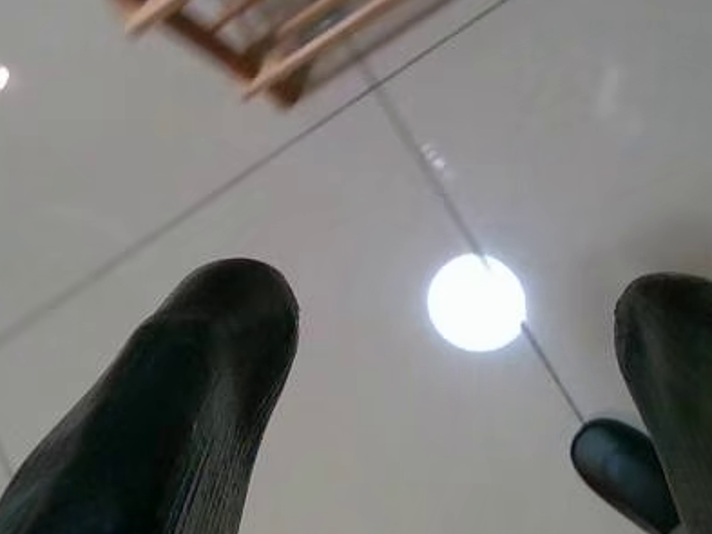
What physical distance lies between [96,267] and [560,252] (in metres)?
0.52

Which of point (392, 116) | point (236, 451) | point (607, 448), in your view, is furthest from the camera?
point (392, 116)

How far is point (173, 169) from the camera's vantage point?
2.686 ft

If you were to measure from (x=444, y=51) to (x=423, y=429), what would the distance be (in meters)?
0.38

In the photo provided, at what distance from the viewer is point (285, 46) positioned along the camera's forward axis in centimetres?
70.4

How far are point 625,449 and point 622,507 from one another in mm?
50

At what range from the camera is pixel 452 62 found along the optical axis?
0.72 meters

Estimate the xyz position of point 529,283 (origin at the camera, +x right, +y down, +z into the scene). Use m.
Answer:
(0.168, 0.016, 0.697)

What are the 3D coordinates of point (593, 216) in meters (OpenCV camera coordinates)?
(0.226, -0.048, 0.682)

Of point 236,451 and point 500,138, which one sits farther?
point 500,138

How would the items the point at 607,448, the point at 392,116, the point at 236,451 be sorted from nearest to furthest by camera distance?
the point at 236,451 → the point at 607,448 → the point at 392,116

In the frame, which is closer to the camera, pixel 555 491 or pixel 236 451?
pixel 236 451

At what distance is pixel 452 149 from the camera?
28.51 inches

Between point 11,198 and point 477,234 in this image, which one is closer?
point 477,234

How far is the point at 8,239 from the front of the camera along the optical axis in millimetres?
877

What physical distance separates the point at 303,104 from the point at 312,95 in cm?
1.4

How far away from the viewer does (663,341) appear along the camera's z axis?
8.8 centimetres

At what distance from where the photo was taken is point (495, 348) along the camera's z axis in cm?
70.1

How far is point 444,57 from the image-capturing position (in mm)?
725

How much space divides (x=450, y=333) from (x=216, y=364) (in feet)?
2.15

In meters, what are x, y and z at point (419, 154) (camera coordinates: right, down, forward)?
(0.065, -0.114, 0.734)

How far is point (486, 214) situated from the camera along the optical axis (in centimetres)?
71.3

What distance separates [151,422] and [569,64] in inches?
27.43
